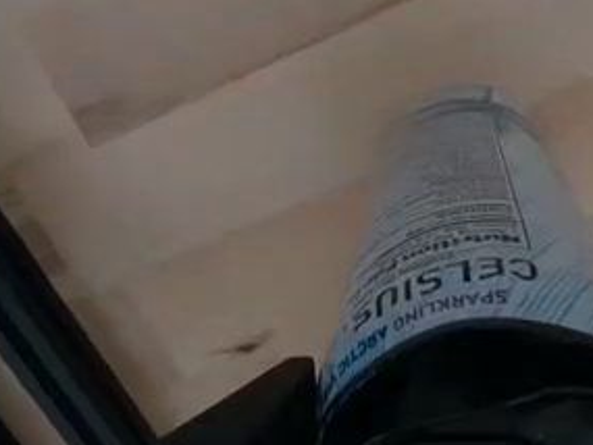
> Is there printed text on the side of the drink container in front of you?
Yes, there is.
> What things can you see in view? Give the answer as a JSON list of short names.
["can", "wooden surface", "black gripper parts"]
> What depth would a depth sensor at the camera report for point (136, 165)?
0.257 m.
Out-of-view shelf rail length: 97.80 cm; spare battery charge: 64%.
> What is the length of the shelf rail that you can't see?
97.80 cm
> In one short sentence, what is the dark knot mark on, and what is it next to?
The dark knot mark is on the wooden surface, next to a black gripper part.
